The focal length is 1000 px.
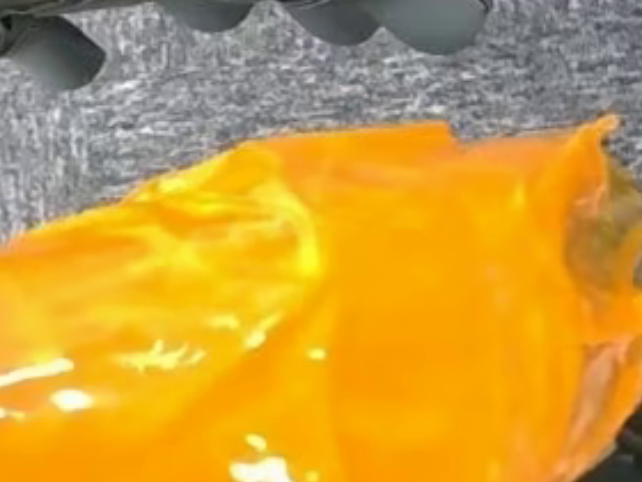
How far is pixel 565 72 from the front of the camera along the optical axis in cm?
63.1

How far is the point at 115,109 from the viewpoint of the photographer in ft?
2.422

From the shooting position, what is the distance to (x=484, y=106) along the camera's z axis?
25.57 inches

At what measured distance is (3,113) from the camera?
77.0cm

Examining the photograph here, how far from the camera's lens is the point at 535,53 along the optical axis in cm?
63.6
